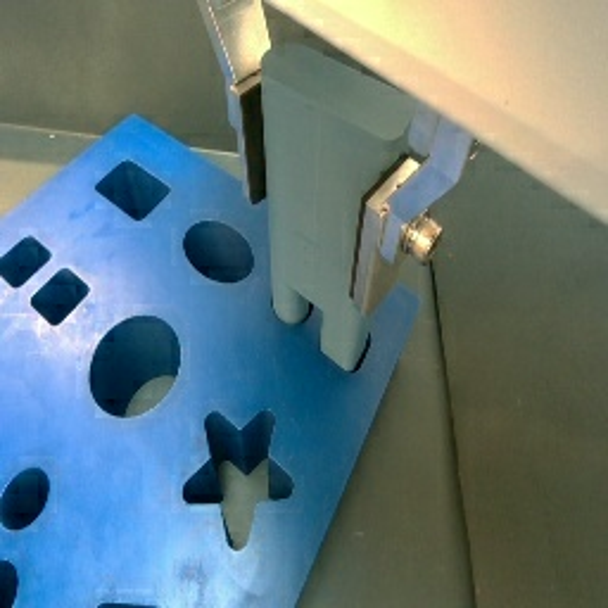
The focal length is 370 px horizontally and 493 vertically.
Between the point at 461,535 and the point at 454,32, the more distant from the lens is the point at 461,535.
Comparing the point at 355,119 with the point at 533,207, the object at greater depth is the point at 533,207.
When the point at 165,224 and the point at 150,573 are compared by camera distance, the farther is the point at 165,224.
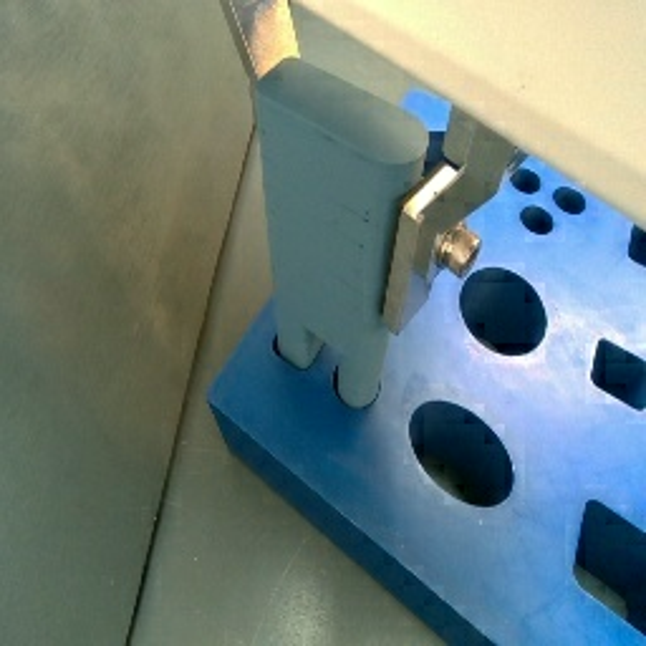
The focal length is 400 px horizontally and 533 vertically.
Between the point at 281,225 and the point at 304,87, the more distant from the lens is the point at 281,225.
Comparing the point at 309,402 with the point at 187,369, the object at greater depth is the point at 187,369.
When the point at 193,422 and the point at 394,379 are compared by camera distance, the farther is the point at 193,422.
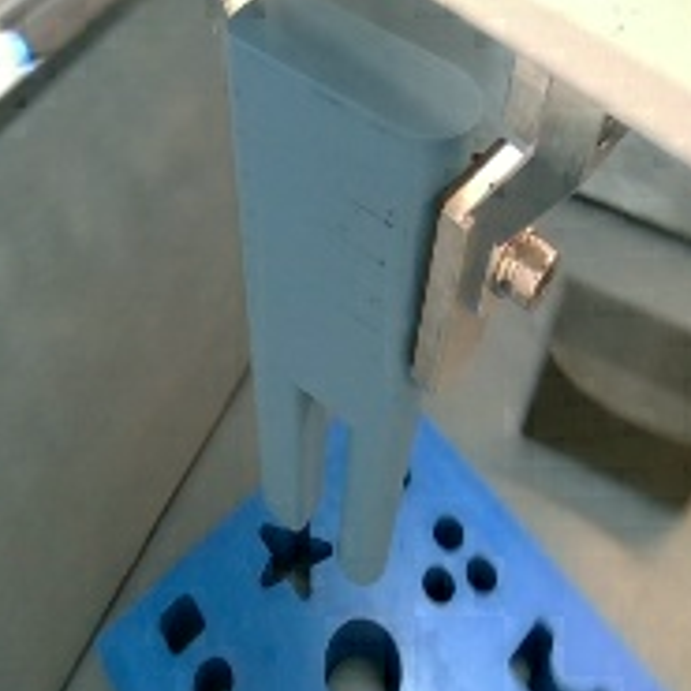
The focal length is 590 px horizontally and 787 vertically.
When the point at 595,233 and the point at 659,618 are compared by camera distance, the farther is the point at 595,233.
